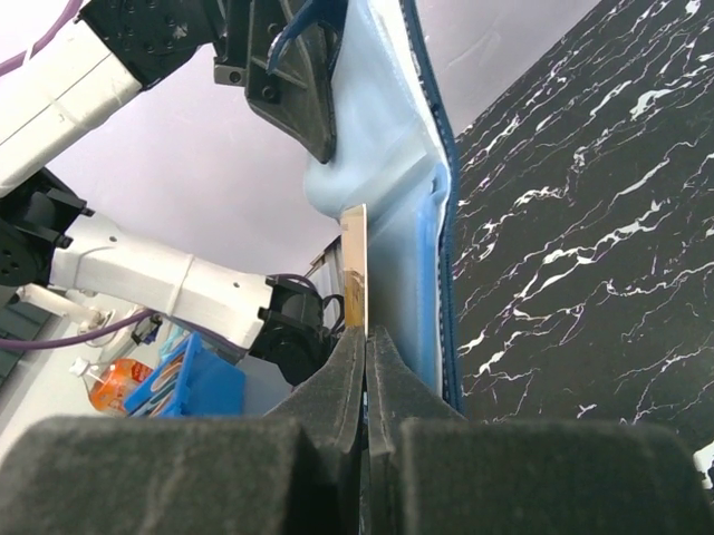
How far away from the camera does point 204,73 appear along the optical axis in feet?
2.197

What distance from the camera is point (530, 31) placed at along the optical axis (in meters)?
0.690

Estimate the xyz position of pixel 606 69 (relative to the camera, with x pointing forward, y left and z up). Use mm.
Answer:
(564, -297, 235)

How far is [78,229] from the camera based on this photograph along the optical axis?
0.439 meters

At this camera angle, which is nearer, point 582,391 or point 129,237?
point 582,391

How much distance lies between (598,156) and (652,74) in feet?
0.369

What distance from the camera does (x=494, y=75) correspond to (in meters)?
0.718

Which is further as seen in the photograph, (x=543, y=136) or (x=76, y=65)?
(x=543, y=136)

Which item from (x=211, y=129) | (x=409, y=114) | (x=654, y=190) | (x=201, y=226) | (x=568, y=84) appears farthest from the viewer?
(x=201, y=226)

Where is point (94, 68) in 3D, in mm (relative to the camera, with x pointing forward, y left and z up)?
(330, 177, 134)

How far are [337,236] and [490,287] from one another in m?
0.388

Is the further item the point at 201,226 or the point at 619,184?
the point at 201,226

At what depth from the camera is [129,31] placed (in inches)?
12.21

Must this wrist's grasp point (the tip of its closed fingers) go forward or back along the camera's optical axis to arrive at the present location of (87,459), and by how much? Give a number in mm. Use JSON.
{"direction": "back", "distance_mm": 117}

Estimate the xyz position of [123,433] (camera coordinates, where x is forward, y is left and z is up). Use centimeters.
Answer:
(3.3, 1.6, -1.1)

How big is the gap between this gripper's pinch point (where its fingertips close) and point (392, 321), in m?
0.015

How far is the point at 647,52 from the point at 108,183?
2.417 feet

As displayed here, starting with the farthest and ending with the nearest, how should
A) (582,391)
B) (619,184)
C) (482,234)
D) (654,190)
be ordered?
(482,234)
(619,184)
(654,190)
(582,391)

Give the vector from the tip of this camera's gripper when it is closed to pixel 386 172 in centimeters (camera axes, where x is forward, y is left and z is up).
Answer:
(1.5, -1.3, 5.1)

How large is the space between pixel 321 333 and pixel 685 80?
44.3 cm

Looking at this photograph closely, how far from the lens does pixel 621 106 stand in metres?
0.506

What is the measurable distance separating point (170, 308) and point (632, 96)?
1.715 feet

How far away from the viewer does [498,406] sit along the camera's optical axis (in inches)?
15.88

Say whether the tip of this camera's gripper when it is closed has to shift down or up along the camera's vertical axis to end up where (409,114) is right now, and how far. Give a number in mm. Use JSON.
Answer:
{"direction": "up", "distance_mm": 66}

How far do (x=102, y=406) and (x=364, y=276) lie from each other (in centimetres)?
87.9

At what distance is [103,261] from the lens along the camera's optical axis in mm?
438

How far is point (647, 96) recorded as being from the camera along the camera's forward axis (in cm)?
48.7
